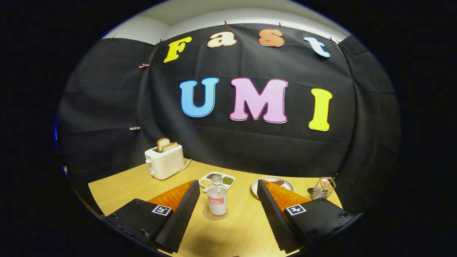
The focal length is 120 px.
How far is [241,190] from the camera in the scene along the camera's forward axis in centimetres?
45.9

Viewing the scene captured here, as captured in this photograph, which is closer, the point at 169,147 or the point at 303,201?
the point at 303,201

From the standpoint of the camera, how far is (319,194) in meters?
0.301

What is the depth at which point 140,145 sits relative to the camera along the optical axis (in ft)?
3.508

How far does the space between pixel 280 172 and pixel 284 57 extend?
89.5 centimetres

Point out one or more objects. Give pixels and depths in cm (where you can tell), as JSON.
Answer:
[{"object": "table", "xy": [140, 184], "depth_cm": 42.3}, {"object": "divided snack dish", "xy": [228, 181], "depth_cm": 52.8}, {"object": "plate", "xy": [254, 186]}, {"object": "clear glass cup", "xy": [323, 188]}, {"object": "bottle", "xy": [217, 199], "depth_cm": 26.8}, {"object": "toaster", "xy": [163, 161], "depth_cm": 51.1}]

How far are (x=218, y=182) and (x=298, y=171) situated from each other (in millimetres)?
647

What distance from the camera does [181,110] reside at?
0.859 metres

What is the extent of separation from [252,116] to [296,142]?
339mm

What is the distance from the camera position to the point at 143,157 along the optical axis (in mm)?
1082

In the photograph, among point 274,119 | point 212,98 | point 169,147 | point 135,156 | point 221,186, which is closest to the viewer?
point 221,186

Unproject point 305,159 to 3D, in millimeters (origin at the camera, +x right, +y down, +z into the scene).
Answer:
(506, 228, 636)

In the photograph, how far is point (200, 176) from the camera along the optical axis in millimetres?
597

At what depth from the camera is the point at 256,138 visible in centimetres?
72.0

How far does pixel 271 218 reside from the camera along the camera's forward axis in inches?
2.76

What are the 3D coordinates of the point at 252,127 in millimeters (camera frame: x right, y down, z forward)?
(147, -12, 720)

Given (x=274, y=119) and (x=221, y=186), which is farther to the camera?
(x=274, y=119)

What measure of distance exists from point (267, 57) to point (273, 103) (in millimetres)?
376
